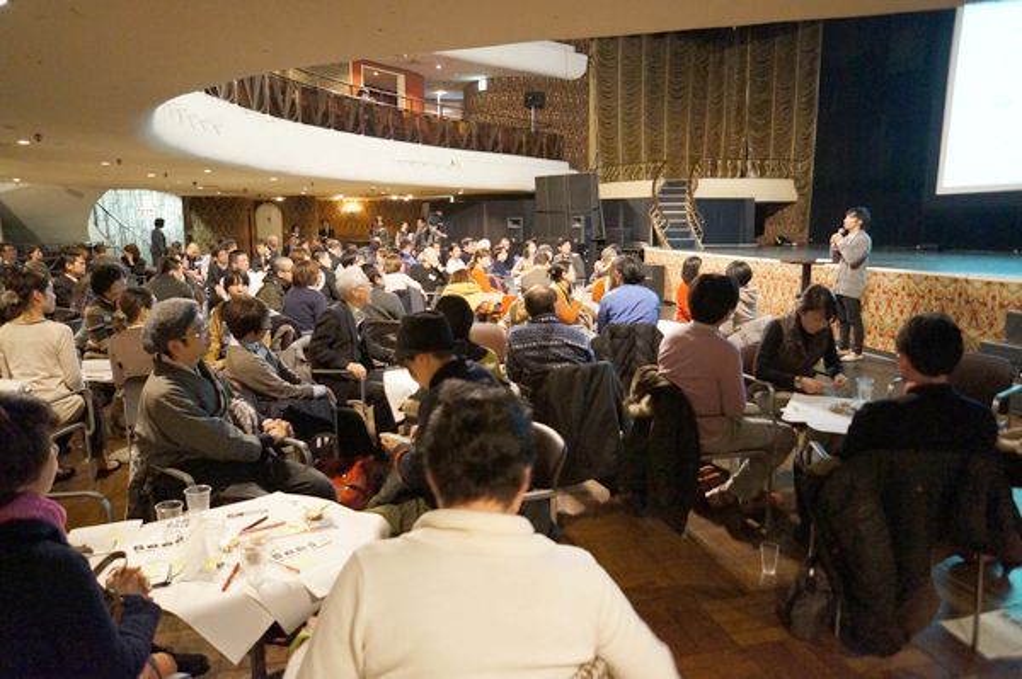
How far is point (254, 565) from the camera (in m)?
1.61
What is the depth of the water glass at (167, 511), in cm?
192.1
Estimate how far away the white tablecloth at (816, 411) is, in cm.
291.9
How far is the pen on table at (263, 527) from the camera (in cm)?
185.8
